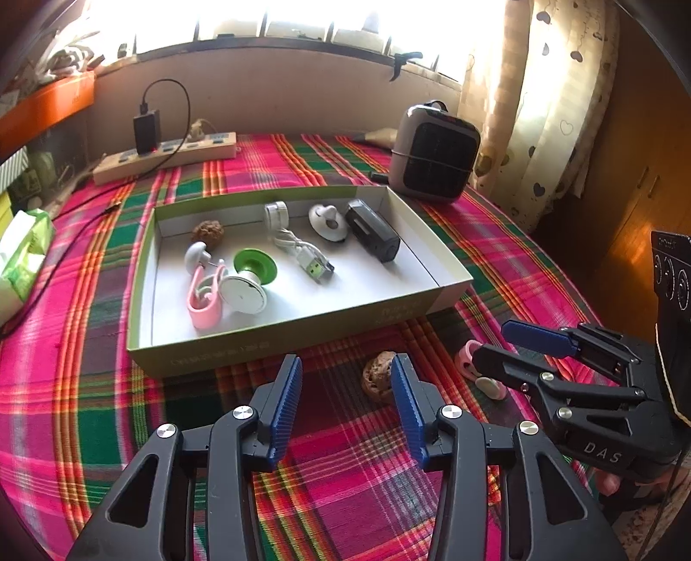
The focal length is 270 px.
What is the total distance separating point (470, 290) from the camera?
24.3cm

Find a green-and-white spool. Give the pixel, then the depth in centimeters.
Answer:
[251, 276], 16.5 centimeters

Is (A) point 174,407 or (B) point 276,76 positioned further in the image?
(B) point 276,76

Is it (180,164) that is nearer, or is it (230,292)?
(230,292)

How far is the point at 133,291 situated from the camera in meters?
0.124

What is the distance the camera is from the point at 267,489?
0.106 metres

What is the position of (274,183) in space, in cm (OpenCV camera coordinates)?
(-8.8, -13.7, 30.4)

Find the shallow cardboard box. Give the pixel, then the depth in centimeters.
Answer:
(432, 298), 18.6 centimeters

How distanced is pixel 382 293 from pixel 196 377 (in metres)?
0.151

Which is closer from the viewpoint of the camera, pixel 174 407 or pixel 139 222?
pixel 174 407

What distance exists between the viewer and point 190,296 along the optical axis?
152mm

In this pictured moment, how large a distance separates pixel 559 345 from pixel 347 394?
0.146 metres

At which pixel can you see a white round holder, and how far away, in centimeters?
(328,222), 23.2 centimeters

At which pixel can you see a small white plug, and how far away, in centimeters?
(277, 214), 21.9 centimeters

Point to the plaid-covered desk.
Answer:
[65,367]

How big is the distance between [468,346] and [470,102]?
57.3cm

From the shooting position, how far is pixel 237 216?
0.228 metres

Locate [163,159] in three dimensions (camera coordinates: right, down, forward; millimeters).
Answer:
(-274, -202, 293)

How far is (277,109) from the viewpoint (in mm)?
447

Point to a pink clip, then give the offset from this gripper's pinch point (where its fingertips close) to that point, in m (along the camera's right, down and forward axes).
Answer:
[203,298], offset (-0.094, -0.032, 0.028)

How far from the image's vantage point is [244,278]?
0.492 feet

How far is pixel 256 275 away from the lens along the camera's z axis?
168 millimetres

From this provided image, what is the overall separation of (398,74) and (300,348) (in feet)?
2.020
